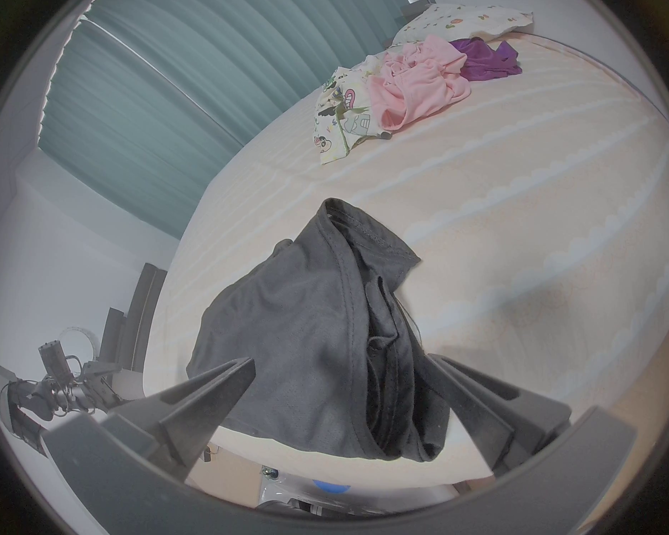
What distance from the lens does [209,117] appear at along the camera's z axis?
1.024 meters

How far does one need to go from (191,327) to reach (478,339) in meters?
0.479

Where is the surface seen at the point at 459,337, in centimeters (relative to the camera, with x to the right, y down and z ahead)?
(8.3, 4.6, 10.5)

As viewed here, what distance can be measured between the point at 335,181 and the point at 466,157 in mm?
169

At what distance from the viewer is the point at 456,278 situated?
121mm

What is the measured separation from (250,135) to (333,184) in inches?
61.20

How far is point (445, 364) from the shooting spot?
73 mm

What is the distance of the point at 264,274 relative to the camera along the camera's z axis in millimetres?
188

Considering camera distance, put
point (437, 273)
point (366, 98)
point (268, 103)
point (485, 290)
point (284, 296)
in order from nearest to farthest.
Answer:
point (485, 290), point (437, 273), point (284, 296), point (366, 98), point (268, 103)

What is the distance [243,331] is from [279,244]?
0.113 m

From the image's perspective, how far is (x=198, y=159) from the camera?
4.214 ft

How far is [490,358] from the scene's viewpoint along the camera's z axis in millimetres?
88

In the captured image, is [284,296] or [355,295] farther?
[284,296]

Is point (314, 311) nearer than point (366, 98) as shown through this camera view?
Yes

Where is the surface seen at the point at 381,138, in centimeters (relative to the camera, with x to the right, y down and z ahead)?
(7.1, -19.4, 24.1)

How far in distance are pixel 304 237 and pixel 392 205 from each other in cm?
9.6

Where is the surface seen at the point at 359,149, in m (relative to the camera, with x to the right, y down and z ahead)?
(0.039, -0.182, 0.257)

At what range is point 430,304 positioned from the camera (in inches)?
4.93

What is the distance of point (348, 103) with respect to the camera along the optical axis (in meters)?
0.249

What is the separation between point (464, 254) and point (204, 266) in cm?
52.3

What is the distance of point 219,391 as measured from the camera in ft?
0.195

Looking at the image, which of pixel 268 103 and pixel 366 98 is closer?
pixel 366 98

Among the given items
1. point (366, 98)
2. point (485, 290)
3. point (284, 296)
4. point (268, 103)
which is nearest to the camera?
point (485, 290)
